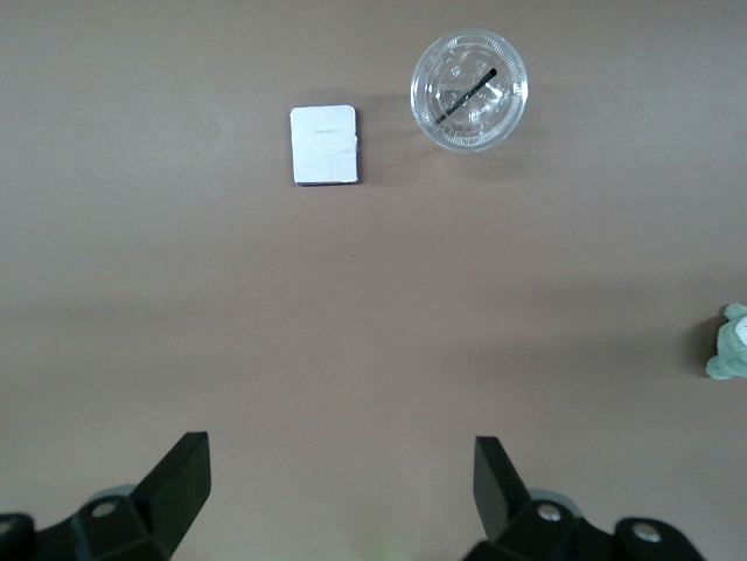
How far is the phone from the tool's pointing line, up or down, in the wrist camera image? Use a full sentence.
From the hand camera's perspective, the phone is offset from the gripper centerline by 18 cm up.
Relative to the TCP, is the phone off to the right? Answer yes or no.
no
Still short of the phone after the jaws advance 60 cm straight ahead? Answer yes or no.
no
